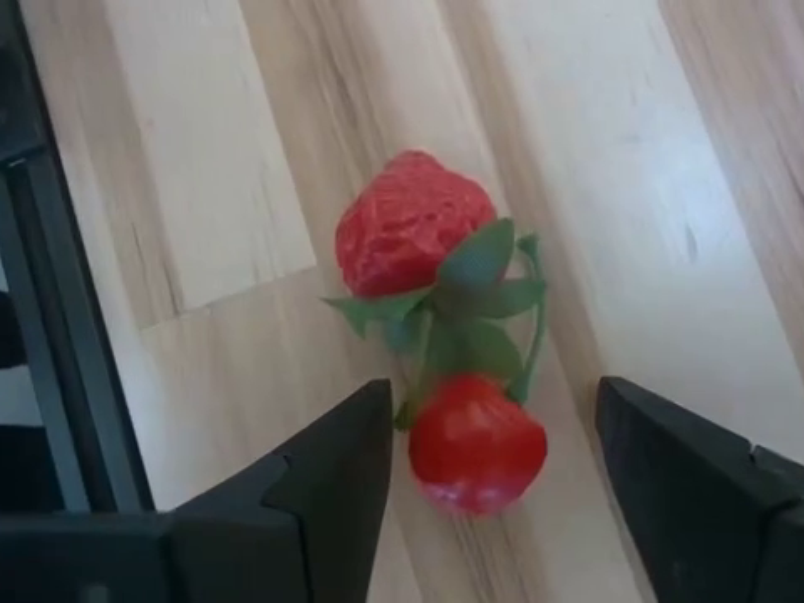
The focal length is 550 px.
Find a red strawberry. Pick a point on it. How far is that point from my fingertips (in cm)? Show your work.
Where the fingertips would meet: pixel (498, 398), depth: about 10.9 cm
Red strawberry: pixel (422, 206), depth: about 9.0 cm
Forward = object depth - fingertip depth = 9.0 - 10.9 = -1.9 cm
Right of the fingertips: about -1.4 cm
Down from the fingertips: about -3.5 cm
Total distance = sqrt(forward^2 + right^2 + down^2) = sqrt((-1.9)^2 + (-1.4)^2 + (-3.5)^2) = 4.2 cm
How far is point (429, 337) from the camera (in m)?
0.10
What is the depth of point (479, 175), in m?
0.12
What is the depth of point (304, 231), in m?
0.12
